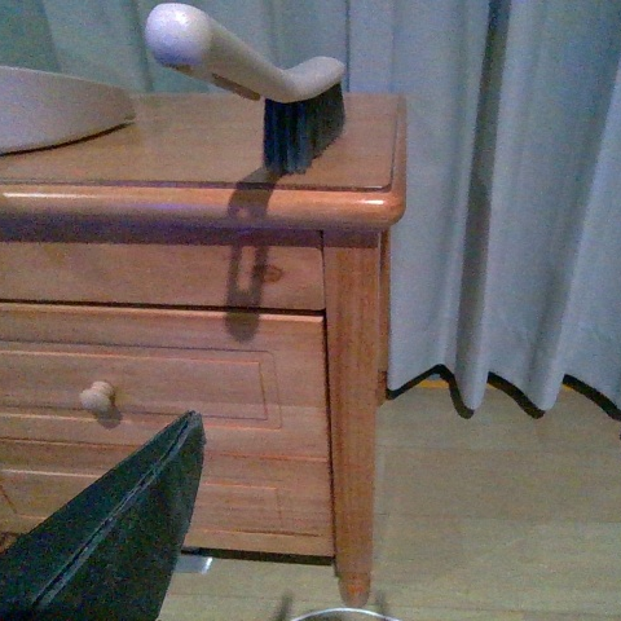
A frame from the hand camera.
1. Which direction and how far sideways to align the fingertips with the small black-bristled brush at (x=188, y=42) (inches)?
It's 2.9 in left.
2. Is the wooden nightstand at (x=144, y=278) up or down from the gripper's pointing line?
Go down.
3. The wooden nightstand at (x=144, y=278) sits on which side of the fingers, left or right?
Should be left.
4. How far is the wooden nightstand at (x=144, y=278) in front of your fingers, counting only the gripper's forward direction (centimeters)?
Looks like 25.4 cm.
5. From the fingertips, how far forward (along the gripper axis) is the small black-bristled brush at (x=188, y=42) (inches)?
Roughly 5.2 in ahead of the tips.
